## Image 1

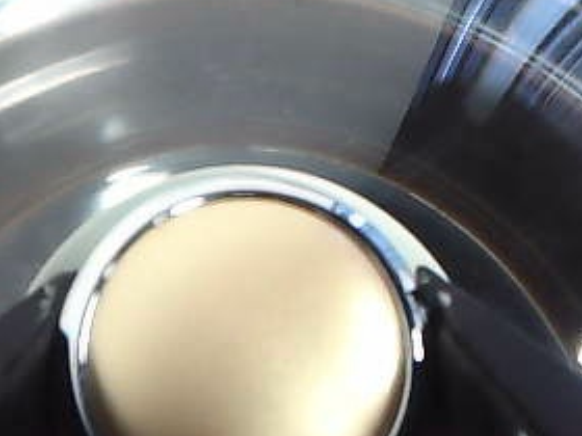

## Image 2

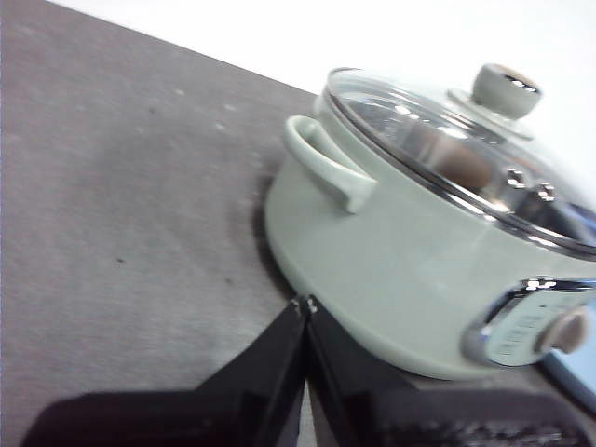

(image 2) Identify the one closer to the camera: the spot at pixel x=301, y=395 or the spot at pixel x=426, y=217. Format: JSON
{"result": "spot at pixel x=301, y=395"}
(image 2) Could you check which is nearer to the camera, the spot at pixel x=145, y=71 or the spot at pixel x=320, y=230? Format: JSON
{"result": "spot at pixel x=320, y=230"}
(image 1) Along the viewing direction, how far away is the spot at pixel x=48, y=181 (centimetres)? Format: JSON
{"result_cm": 23.6}
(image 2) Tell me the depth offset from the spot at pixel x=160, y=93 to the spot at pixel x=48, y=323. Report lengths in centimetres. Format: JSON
{"result_cm": -28.8}
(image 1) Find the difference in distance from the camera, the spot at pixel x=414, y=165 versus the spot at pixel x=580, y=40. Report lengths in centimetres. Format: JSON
{"result_cm": 3.8}
